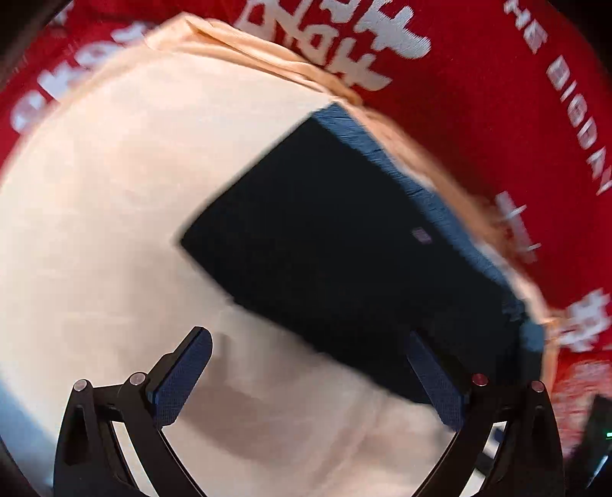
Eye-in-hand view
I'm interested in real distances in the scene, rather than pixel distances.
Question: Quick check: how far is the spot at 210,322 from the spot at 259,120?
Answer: 7.3 inches

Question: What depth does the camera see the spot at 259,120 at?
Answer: 7.7 inches

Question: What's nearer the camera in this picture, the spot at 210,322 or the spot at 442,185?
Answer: the spot at 210,322

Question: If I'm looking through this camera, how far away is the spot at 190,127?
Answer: 6.6 inches

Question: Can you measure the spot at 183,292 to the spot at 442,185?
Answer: 12.7 inches

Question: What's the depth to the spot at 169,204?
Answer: 6.0 inches

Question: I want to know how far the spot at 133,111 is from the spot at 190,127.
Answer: 2.7 inches

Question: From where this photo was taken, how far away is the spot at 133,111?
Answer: 5.7 inches

